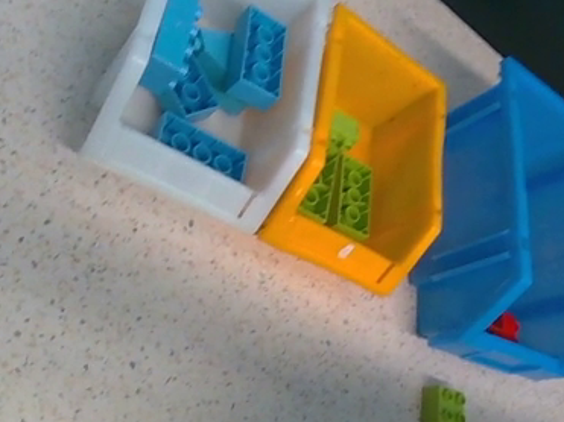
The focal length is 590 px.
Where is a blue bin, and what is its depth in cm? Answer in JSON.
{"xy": [523, 246], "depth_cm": 43.3}
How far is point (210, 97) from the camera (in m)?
0.401
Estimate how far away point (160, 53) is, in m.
0.344
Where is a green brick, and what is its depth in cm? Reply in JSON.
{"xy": [443, 404], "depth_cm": 47.9}
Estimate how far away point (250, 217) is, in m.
0.386
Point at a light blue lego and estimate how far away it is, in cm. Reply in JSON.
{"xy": [254, 79], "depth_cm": 38.8}
